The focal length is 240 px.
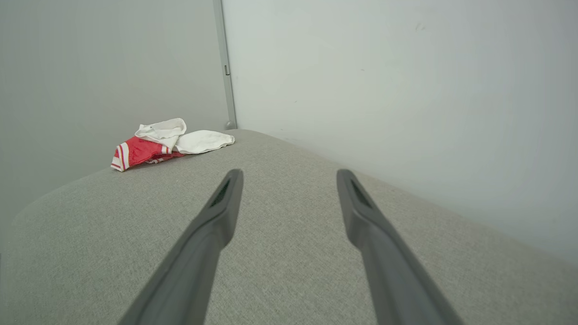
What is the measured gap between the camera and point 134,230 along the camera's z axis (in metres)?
0.309

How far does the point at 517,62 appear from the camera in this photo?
371mm

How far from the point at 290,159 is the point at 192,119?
566 millimetres

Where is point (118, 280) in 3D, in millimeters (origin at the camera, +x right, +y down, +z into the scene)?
(-188, 130, 249)

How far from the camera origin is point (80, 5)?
56.6 centimetres

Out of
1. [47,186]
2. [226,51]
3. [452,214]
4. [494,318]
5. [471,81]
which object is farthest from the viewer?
[226,51]

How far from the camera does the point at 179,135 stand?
52.8 centimetres

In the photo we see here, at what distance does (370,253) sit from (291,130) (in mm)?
737

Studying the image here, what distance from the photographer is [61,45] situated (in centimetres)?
56.7

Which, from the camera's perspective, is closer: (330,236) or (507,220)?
(330,236)

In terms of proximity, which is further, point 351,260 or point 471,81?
point 471,81

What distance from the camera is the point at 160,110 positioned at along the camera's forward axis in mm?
798

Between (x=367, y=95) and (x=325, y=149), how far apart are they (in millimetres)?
206

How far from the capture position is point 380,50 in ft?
1.694

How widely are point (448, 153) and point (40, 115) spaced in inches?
39.31

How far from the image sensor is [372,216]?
8.0 centimetres

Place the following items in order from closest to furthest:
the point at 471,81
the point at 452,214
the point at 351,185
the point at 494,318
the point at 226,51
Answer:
the point at 351,185 < the point at 494,318 < the point at 452,214 < the point at 471,81 < the point at 226,51

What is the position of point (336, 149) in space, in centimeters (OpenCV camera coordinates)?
(13.8, -3.8, 68.6)

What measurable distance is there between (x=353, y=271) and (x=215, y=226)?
226mm

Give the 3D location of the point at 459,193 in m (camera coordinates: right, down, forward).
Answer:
(0.363, 0.066, 0.495)

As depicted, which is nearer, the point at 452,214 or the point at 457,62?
the point at 452,214

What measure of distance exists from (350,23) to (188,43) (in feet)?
1.807

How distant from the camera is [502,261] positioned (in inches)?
10.97
